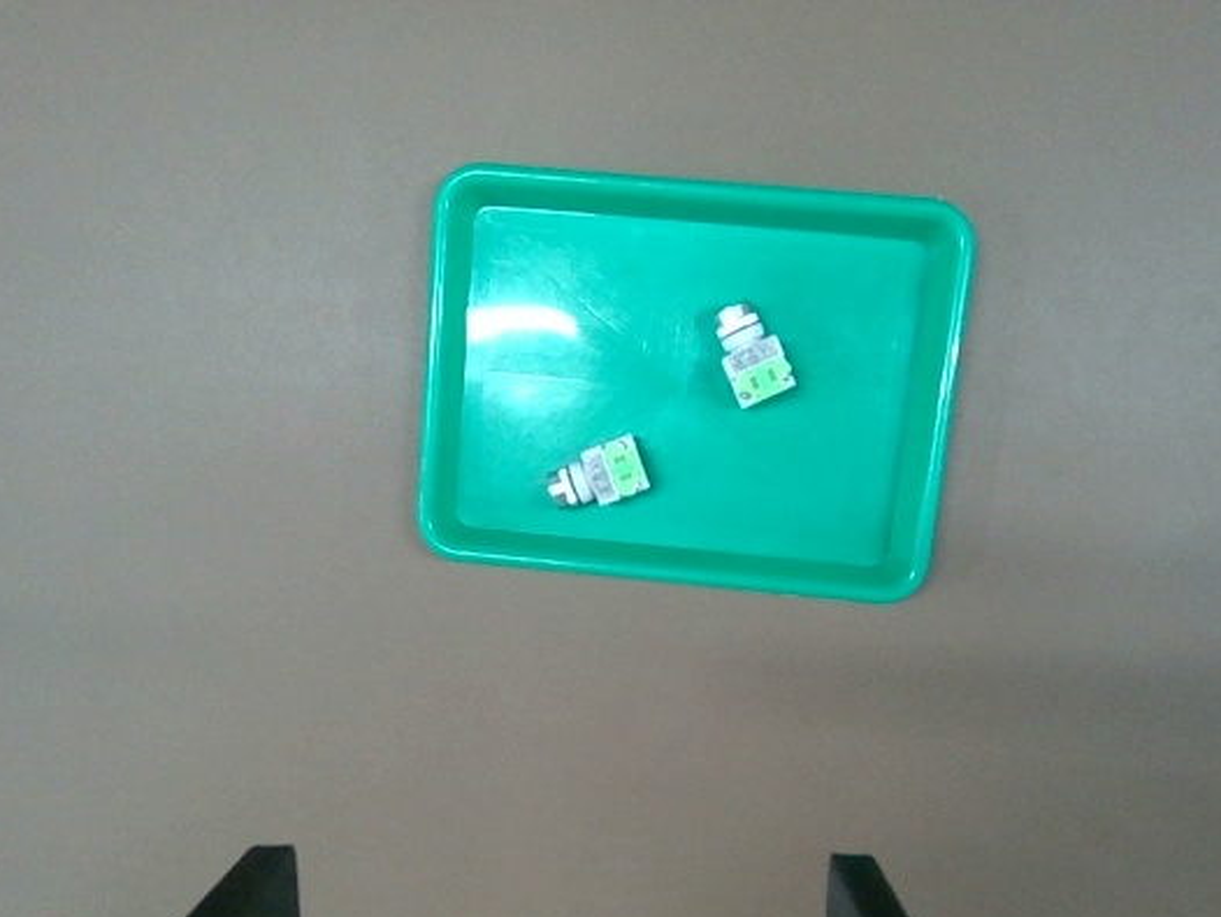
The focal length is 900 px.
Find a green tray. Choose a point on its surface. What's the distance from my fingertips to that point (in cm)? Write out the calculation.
Where the fingertips would meet: pixel (563, 907), depth ≈ 16.4 cm
Green tray: pixel (583, 284), depth ≈ 59.1 cm
Forward = object depth - fingertip depth = 59.1 - 16.4 = 42.7 cm
Right of the fingertips ≈ -1.4 cm
Down from the fingertips ≈ -24.8 cm
Total distance = sqrt(forward^2 + right^2 + down^2) = sqrt(42.7^2 + (-1.4)^2 + (-24.8)^2) = 49.4 cm
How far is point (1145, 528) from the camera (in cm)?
59.5
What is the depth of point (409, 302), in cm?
60.1
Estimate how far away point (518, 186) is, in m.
0.569
